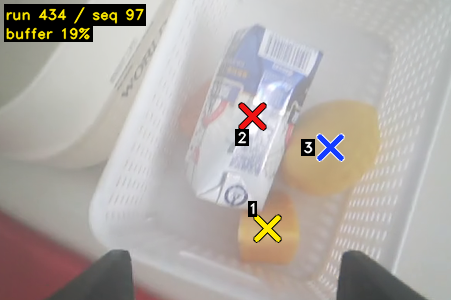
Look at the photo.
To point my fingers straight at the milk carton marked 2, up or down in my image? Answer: up
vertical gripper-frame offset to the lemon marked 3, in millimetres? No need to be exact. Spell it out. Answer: up eight millimetres
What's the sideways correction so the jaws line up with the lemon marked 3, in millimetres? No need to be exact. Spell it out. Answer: right fifty-six millimetres
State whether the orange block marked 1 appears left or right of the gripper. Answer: right
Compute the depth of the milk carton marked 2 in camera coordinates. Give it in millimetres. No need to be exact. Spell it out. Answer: two hundred seven millimetres
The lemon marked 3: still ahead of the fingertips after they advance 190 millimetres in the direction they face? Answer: nope
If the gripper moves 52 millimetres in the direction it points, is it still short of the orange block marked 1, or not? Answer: yep
